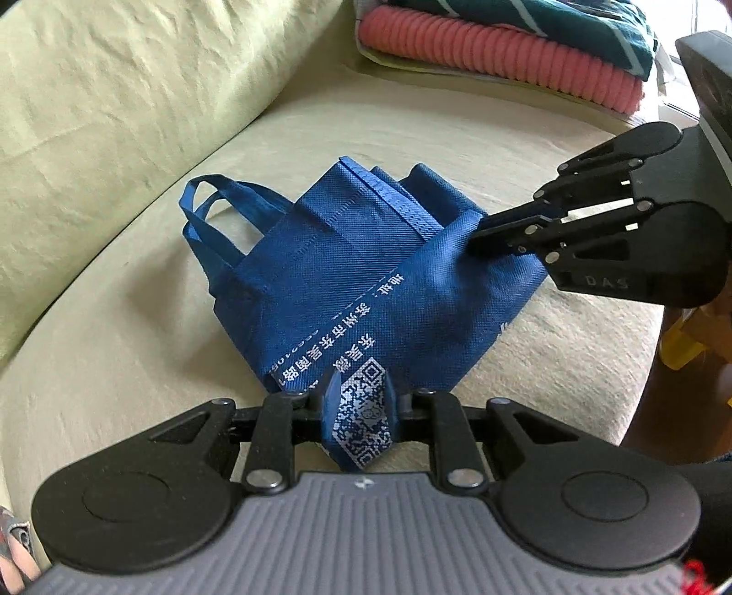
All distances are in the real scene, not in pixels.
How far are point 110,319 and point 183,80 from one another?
0.997 feet

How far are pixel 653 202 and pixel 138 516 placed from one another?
0.173 m

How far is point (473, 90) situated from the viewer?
41.1 cm

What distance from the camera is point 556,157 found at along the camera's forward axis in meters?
0.289

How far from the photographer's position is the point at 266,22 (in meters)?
0.352

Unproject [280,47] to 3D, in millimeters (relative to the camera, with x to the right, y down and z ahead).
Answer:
(-134, -380, 398)

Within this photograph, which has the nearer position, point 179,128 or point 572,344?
point 572,344

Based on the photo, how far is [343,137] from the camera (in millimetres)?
368

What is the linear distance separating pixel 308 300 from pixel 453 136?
10.56 inches

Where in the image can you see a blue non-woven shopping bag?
(366, 270)

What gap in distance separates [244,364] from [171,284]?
12.9 centimetres

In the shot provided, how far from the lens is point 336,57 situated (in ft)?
1.585

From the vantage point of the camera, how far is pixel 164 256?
299 mm

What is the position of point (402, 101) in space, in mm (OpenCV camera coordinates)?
(45, -274, 413)

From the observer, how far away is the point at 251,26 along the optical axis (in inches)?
13.32

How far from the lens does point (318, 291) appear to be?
0.176 m

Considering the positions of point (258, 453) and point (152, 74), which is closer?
point (258, 453)

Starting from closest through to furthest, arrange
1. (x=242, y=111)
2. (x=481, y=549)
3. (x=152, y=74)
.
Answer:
(x=481, y=549), (x=152, y=74), (x=242, y=111)
